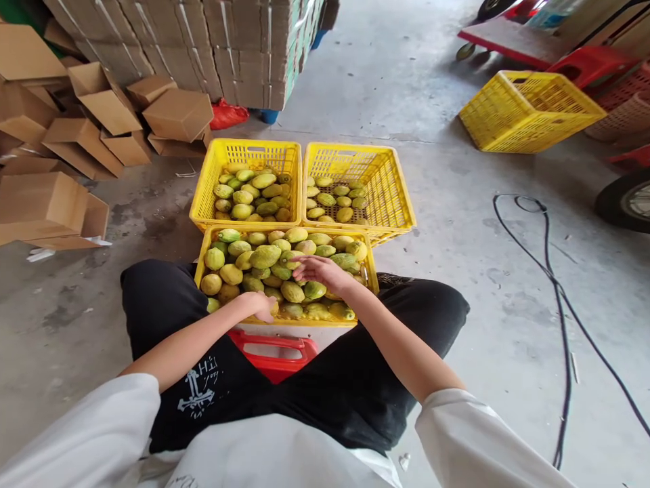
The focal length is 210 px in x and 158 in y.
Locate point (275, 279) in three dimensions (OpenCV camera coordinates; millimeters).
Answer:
(-141, 135, 585)

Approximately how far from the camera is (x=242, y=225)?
1.982 feet

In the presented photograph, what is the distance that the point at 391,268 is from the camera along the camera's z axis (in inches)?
36.63

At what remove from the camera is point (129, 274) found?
0.930 ft

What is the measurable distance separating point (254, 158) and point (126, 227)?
69.0 cm

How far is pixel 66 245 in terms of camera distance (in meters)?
0.605

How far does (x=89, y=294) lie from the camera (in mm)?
615

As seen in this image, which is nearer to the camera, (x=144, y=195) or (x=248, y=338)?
(x=248, y=338)

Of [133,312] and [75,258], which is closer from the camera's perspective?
[133,312]

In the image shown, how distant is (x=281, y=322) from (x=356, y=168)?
33.88 inches

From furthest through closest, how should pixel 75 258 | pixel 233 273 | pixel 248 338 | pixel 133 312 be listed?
pixel 75 258
pixel 248 338
pixel 233 273
pixel 133 312

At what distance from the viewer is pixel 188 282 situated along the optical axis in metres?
0.349

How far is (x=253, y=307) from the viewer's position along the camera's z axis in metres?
0.339

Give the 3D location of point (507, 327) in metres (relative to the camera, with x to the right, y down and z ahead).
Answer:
(0.648, 0.414, 0.994)

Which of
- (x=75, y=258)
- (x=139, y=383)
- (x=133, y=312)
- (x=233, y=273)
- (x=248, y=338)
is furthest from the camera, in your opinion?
(x=75, y=258)

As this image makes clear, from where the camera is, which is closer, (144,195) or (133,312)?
(133,312)

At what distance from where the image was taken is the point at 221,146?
28.74 inches

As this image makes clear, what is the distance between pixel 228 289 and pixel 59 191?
74.5 centimetres

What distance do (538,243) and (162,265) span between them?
152.6 cm

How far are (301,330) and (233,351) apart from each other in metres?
0.378

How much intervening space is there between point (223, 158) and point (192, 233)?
43.6 cm

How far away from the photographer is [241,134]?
113.4 cm

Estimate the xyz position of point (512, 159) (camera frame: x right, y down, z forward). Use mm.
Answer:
(1034, -647, 1559)
